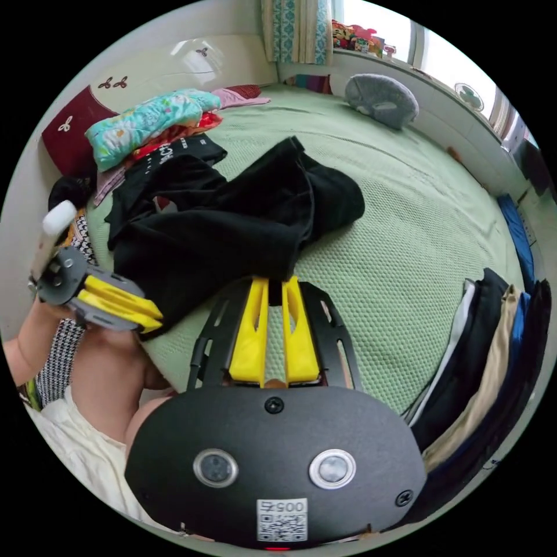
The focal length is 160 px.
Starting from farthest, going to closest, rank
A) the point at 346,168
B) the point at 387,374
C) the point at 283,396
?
the point at 346,168 > the point at 387,374 > the point at 283,396

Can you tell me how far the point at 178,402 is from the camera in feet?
0.135

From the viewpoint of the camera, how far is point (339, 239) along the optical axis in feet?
0.784

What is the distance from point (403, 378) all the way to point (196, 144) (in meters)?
0.739

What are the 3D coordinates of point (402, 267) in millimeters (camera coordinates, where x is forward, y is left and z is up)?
(220, -199, 22)

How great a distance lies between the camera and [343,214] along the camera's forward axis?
21.4 cm

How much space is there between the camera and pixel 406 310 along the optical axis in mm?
196

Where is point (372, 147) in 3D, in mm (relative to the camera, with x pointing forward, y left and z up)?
(359, -295, 426)

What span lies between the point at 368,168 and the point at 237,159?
0.319m

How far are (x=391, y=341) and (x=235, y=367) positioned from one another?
215 mm

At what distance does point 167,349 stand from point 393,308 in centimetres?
33.6

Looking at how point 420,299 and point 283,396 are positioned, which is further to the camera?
point 420,299

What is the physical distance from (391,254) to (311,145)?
1.150 ft

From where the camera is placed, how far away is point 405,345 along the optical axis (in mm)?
177

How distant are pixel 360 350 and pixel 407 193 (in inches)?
14.29

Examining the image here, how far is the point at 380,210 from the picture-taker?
261mm

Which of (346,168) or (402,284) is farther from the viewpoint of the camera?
(346,168)

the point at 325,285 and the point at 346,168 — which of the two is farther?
the point at 346,168

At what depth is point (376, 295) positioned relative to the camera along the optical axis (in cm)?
20.7

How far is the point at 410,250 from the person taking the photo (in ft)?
0.751

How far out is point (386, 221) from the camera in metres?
0.254

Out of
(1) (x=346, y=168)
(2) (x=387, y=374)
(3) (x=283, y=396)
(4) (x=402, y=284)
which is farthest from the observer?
(1) (x=346, y=168)

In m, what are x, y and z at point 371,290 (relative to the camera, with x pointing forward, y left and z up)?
(0.210, -0.130, -0.013)
